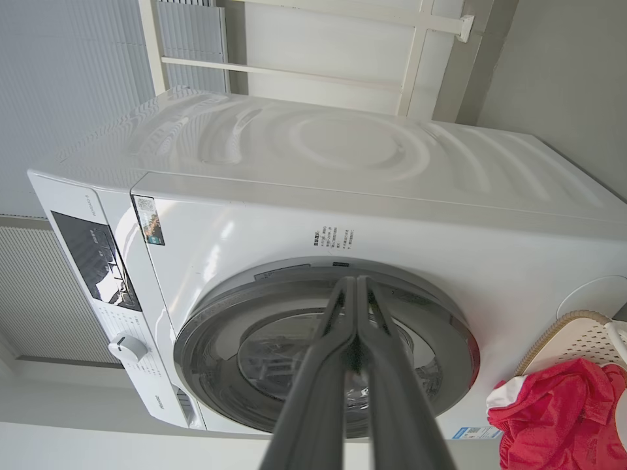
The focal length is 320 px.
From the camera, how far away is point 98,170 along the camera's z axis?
16.30 inches

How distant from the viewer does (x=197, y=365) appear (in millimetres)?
500

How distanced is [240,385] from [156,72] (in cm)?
101.6

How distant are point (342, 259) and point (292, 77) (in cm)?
95.2

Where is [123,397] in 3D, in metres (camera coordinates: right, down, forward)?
(-1.117, 0.966, 1.981)

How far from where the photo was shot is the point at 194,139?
507 mm

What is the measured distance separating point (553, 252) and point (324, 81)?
1.000 metres

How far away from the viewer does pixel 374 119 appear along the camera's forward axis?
0.664 meters

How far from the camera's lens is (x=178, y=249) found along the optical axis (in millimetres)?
429

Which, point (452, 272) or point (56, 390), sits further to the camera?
point (56, 390)

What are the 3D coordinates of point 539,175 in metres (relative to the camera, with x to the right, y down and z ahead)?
(0.380, -0.101, 0.499)

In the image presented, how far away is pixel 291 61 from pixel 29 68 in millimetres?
918

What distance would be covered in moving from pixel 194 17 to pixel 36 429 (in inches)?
87.45

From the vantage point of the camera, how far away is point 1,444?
1701mm

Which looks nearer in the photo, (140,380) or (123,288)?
(123,288)

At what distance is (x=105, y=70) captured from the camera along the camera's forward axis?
1157mm

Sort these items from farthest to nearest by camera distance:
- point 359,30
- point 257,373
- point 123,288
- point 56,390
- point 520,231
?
point 56,390
point 359,30
point 257,373
point 123,288
point 520,231

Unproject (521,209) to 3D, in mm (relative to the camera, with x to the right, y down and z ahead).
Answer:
(281, -34, 404)

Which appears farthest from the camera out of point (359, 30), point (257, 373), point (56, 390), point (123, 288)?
point (56, 390)

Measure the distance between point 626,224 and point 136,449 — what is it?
2.243 metres

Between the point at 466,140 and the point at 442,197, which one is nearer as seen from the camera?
the point at 442,197

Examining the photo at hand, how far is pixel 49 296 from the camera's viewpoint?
1778mm

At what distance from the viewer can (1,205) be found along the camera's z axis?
1525 mm
